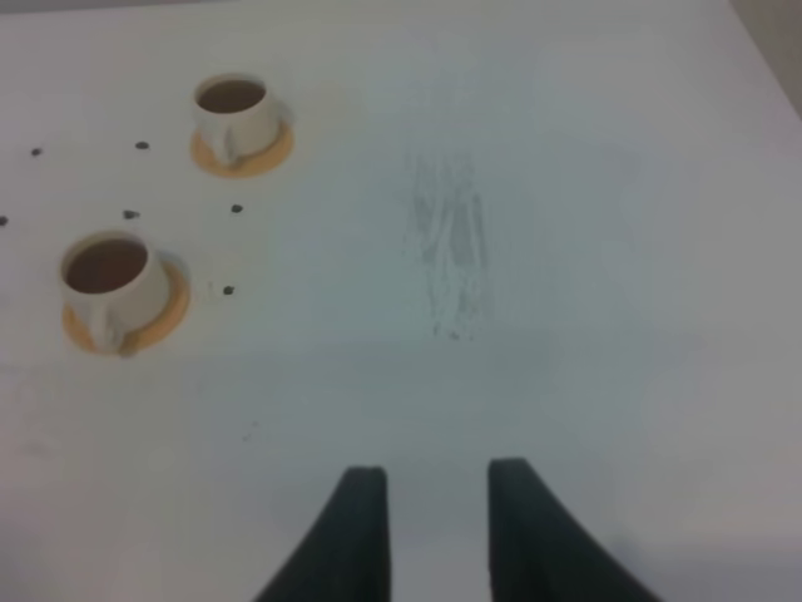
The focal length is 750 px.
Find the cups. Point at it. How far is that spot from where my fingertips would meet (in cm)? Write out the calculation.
Where the fingertips would meet: pixel (427, 499), depth: about 12.0 cm
Cups: pixel (113, 277), depth: about 38.6 cm
Forward = object depth - fingertip depth = 38.6 - 12.0 = 26.6 cm
Right of the fingertips: about -14.9 cm
Down from the fingertips: about -4.5 cm
Distance = sqrt(forward^2 + right^2 + down^2) = sqrt(26.6^2 + (-14.9)^2 + (-4.5)^2) = 30.8 cm
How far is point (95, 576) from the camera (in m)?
0.093
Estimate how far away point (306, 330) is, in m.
0.387
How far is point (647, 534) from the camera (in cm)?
31.0
